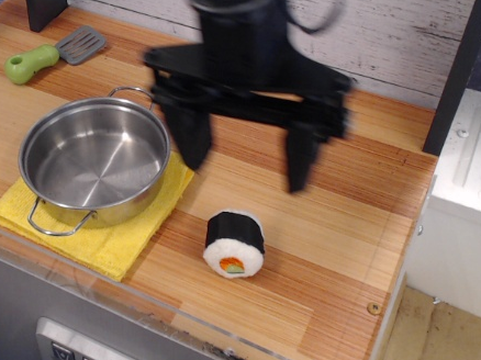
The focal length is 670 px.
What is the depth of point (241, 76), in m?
0.303
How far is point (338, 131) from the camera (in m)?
0.308
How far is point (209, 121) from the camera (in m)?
0.366
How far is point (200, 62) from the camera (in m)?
0.323
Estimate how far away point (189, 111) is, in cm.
33.3
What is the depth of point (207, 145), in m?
0.370
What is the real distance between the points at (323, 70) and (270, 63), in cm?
2.4
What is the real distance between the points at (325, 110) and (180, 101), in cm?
7.0
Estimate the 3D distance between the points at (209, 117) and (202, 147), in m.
0.017
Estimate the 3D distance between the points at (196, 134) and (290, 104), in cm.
5.7
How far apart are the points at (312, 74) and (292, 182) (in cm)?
5.9
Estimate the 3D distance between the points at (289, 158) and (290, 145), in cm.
0.9
